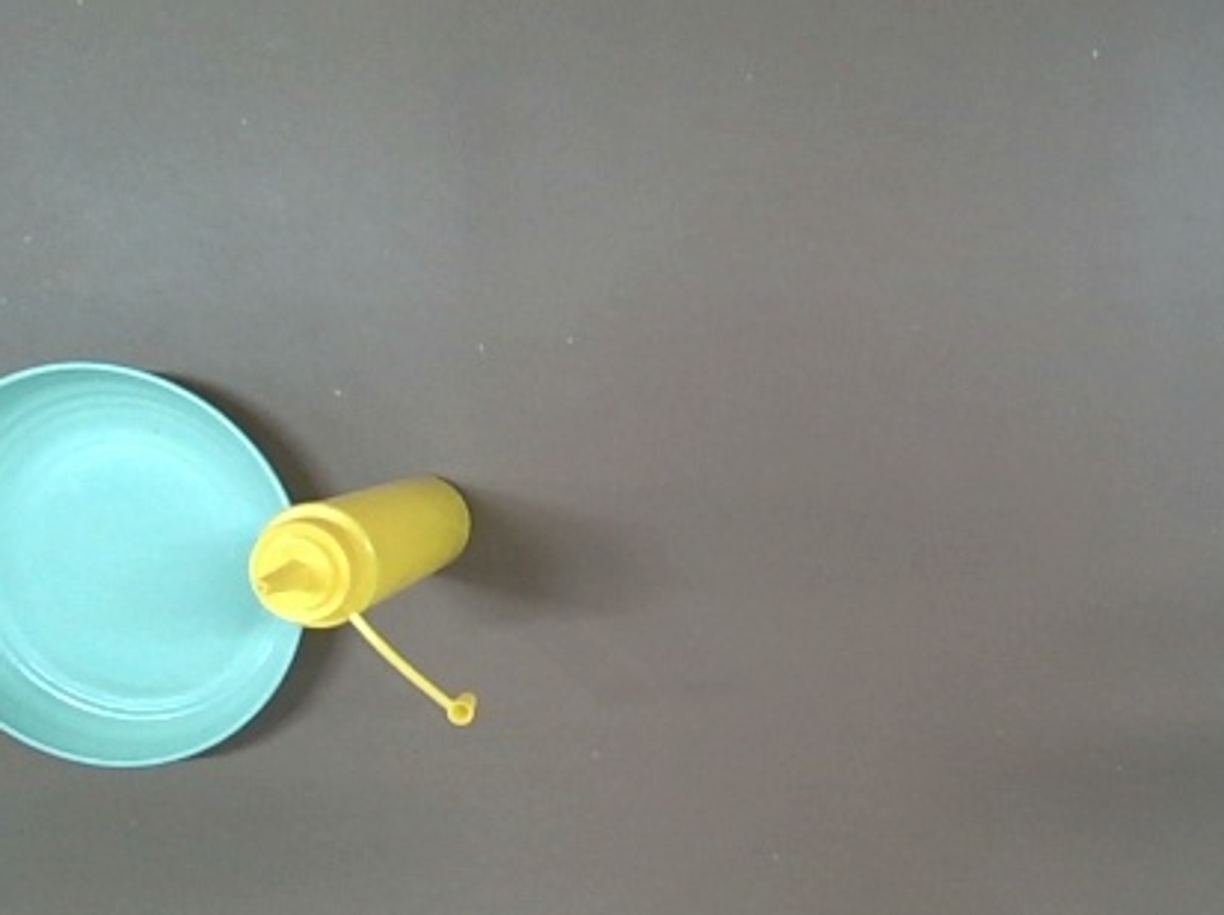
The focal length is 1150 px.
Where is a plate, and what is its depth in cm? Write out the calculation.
Position in the image: (87, 504)
Opposite edges: (77, 366), (113, 764)
Span in the image = √((113 − 77)² + (764 − 366)²) = 400 px
Real span ≈ 19.6 cm
Depth = focal length × real span ÷ span in the image = 1150 × 19.6 ÷ 400 = 56.4 cm
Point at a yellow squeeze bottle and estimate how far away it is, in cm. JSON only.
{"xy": [330, 558], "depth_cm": 41.7}
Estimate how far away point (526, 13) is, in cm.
52.4
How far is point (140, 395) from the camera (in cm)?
54.4
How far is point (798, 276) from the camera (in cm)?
54.2
